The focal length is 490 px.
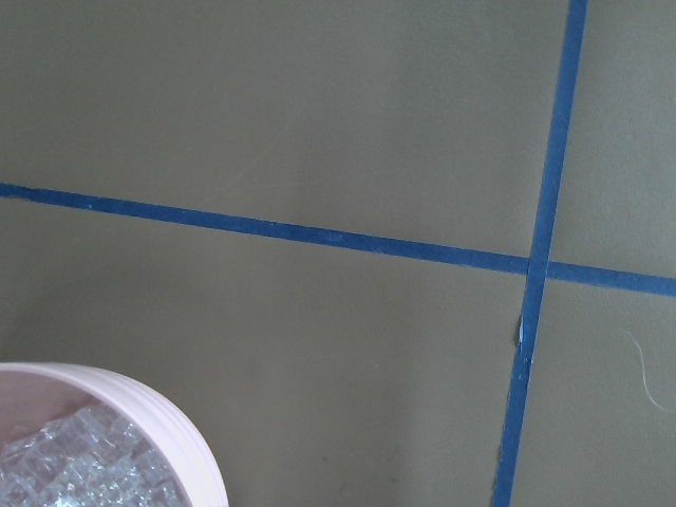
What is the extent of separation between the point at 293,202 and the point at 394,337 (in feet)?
0.344

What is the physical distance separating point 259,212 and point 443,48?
0.497ft

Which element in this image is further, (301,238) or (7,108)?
(7,108)

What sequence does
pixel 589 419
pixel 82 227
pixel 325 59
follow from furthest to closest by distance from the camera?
pixel 82 227 → pixel 325 59 → pixel 589 419

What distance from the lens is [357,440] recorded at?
0.982 ft

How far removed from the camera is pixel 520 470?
285mm

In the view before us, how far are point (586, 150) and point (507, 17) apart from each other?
9.2 cm

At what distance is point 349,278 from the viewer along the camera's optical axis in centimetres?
30.2

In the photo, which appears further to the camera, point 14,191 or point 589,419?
point 14,191

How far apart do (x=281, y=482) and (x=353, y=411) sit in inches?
2.54

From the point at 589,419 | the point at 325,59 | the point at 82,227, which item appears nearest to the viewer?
the point at 589,419

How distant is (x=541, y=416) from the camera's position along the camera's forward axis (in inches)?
11.17

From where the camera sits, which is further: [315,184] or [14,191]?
[14,191]

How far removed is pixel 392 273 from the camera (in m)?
0.298

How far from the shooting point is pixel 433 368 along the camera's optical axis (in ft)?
0.962

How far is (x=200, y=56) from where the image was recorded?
0.319 m

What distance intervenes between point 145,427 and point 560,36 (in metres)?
0.306

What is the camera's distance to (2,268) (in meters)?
0.338

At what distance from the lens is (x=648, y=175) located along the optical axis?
0.910 ft

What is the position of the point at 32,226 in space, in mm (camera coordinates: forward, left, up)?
(336, 211, 17)

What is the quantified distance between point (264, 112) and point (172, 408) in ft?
0.609

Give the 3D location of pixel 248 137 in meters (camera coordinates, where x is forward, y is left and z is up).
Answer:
(0.313, 0.058, 0.073)

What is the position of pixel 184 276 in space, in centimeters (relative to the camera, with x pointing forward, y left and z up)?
(31.8, 10.1, -1.6)
